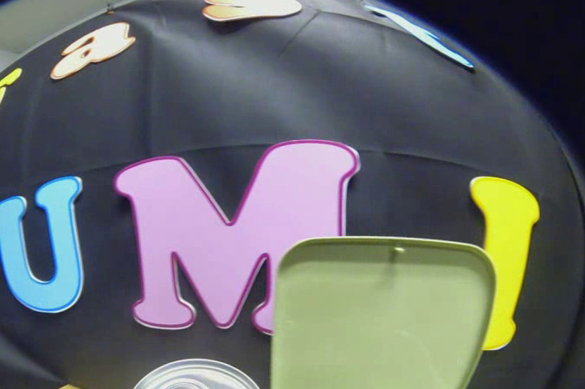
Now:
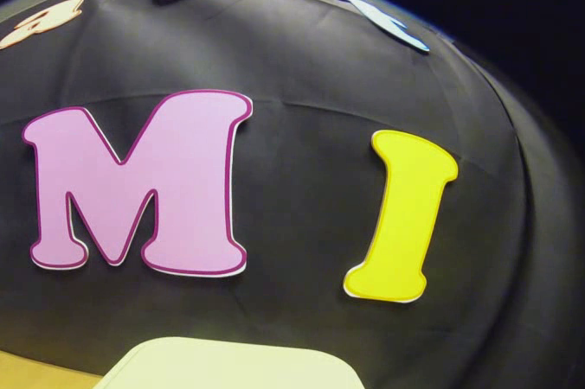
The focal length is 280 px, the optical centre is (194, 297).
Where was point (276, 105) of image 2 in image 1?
[378, 155]
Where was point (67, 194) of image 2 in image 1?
[173, 253]
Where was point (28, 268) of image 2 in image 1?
[128, 324]
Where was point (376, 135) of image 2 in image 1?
[473, 183]
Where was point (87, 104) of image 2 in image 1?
[182, 153]
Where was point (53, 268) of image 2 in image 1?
[156, 327]
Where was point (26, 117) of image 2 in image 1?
[114, 164]
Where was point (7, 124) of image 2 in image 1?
[94, 171]
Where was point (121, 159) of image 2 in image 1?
[229, 219]
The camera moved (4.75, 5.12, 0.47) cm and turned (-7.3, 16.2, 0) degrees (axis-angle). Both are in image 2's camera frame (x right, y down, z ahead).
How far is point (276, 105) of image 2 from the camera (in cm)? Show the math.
Same point in image 1: (378, 155)
Lens distortion: too large to triangulate
Estimated depth ≈ 26.8 cm
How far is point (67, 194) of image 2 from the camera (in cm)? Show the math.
Same point in image 1: (173, 253)
Lens distortion: too large to triangulate
Estimated depth ≈ 35.9 cm
